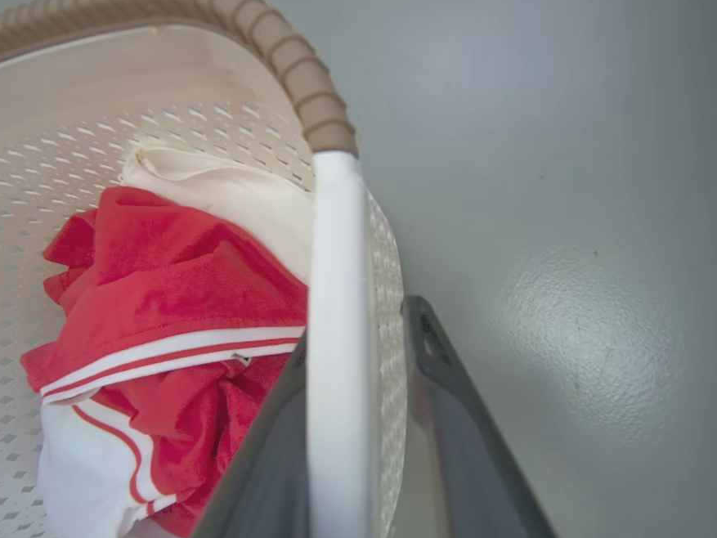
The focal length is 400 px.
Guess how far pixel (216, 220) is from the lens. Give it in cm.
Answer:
18.3 centimeters
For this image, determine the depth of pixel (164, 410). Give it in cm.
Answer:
16.6 centimeters
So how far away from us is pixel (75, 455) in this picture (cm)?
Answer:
18.1 centimeters
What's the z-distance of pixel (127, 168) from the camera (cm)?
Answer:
18.7 centimeters
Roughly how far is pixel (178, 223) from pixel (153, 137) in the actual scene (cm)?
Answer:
4.0 centimeters
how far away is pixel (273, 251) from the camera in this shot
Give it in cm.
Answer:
18.6 centimeters
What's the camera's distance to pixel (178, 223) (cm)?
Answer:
18.3 centimeters
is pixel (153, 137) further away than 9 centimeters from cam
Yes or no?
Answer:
yes
